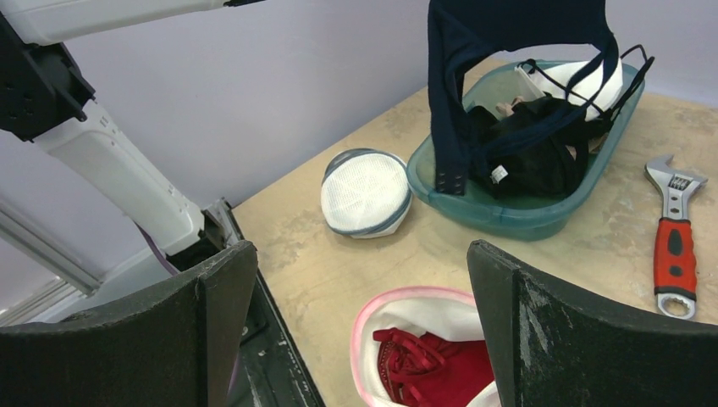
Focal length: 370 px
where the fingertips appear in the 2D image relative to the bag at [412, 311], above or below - above
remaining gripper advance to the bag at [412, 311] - 8.2 centimeters
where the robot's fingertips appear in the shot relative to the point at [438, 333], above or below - above
